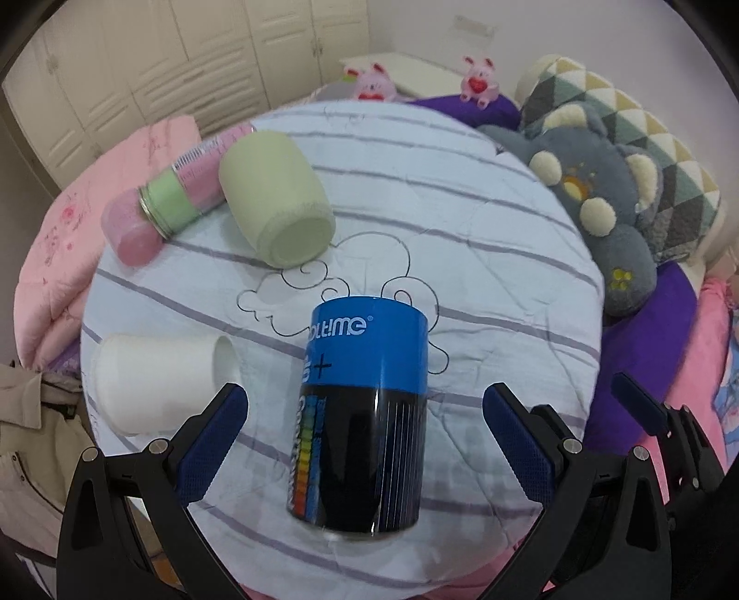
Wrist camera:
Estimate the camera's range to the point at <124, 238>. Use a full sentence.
The image puts the point at <124, 238> at a depth of 0.195 metres.
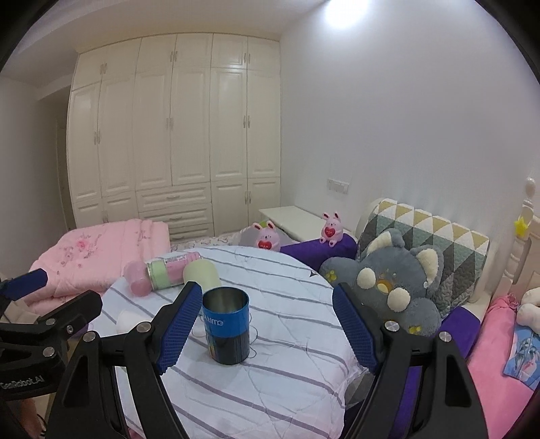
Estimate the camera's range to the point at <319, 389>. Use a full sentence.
The image puts the point at <319, 389> at a depth of 0.222 metres.
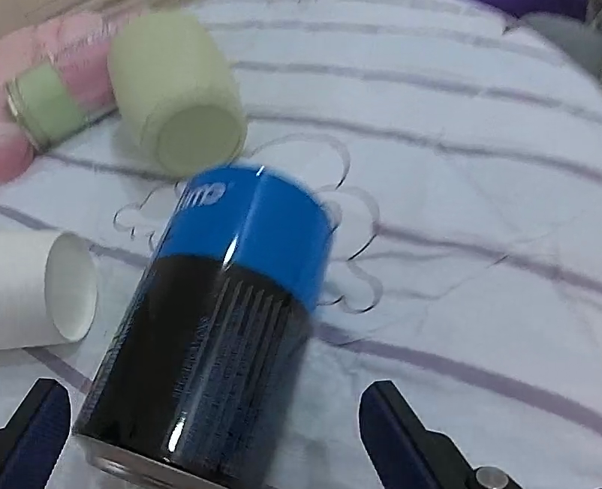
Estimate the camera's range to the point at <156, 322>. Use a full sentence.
The image puts the point at <156, 322> at a depth of 0.131 metres.
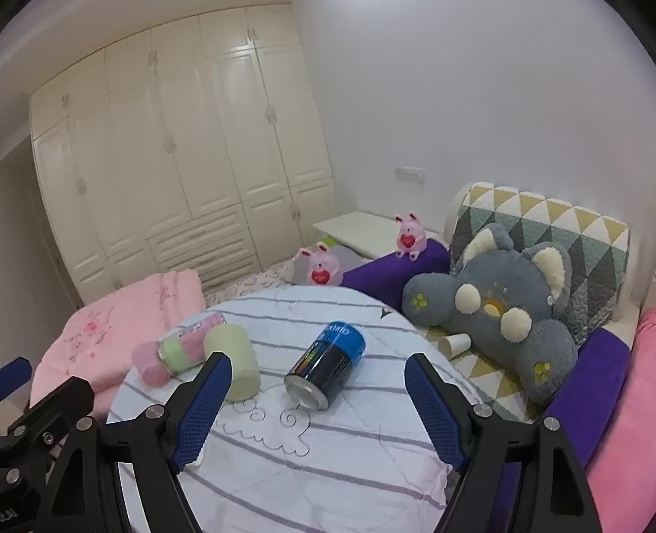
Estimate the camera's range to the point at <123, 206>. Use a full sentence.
The image puts the point at <123, 206> at a depth of 1.557 metres.
